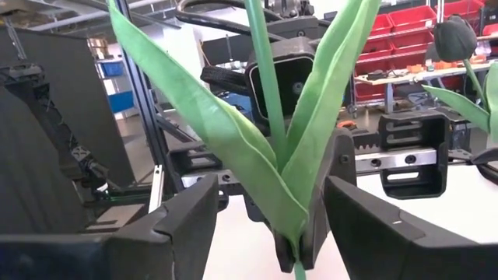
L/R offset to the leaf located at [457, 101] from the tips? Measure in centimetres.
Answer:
20.8 centimeters to the right
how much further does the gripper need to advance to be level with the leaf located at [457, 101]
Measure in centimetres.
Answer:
16.6 centimeters
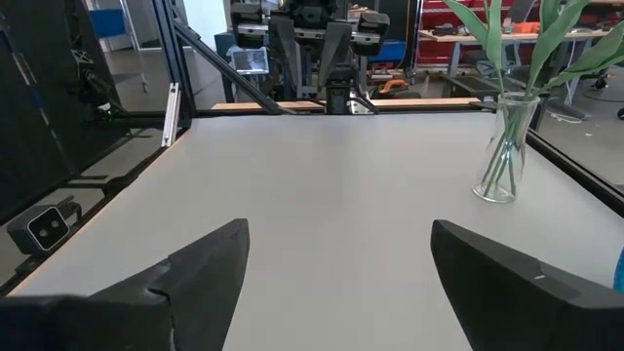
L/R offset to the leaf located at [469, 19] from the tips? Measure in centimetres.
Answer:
17.4 centimeters to the right
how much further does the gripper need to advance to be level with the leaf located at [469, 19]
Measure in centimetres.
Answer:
31.8 centimeters
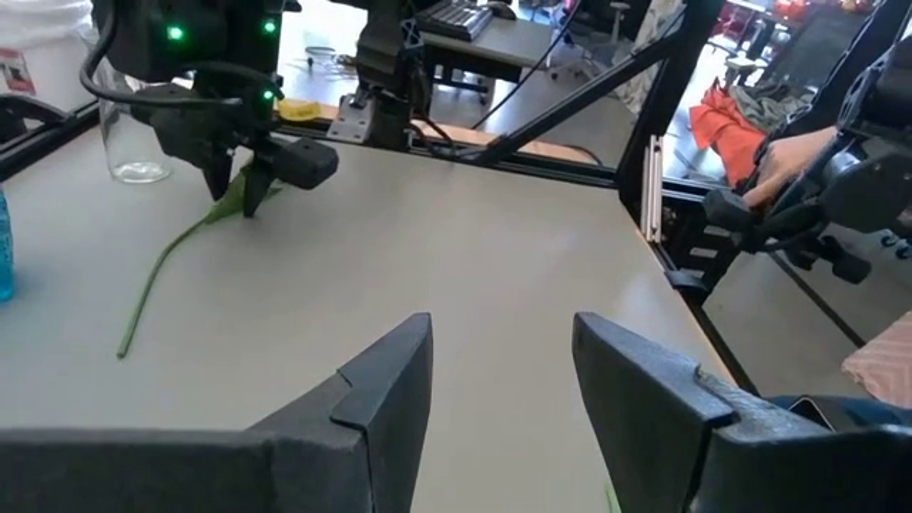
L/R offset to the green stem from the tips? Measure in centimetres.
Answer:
27.7 centimeters to the left
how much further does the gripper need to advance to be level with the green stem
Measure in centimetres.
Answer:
32.1 centimeters
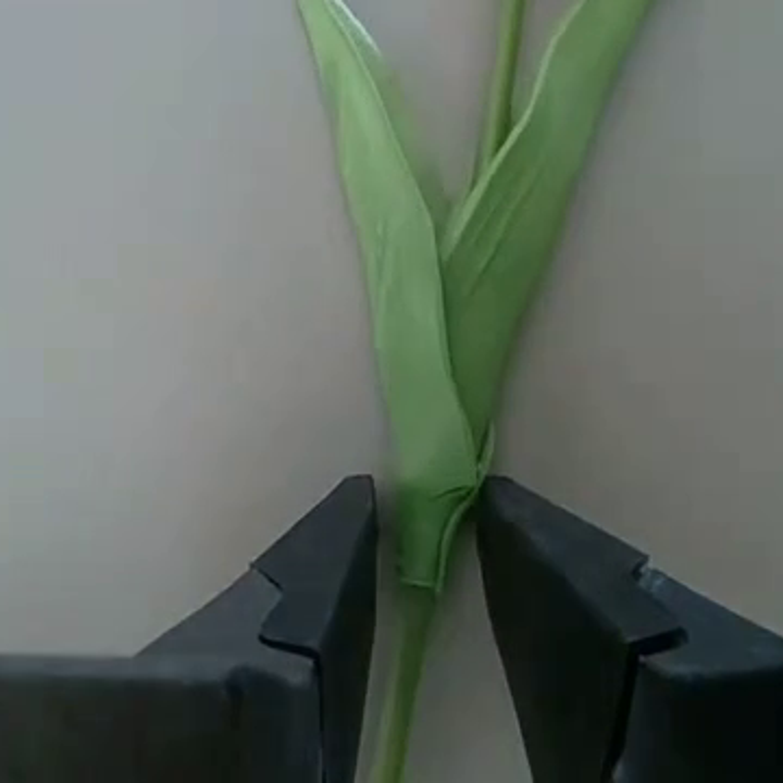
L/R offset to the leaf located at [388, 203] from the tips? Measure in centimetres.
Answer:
0.6 centimeters to the left
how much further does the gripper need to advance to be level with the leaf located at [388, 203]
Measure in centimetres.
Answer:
0.8 centimeters
